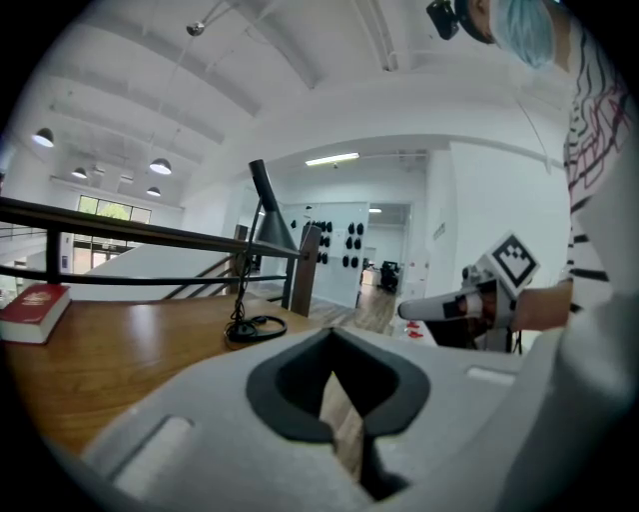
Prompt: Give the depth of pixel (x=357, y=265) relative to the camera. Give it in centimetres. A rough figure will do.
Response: 331

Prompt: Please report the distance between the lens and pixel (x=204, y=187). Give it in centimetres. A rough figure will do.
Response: 339

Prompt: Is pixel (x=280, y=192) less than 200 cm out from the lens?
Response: No.

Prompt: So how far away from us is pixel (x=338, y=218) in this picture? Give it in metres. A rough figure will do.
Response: 3.56

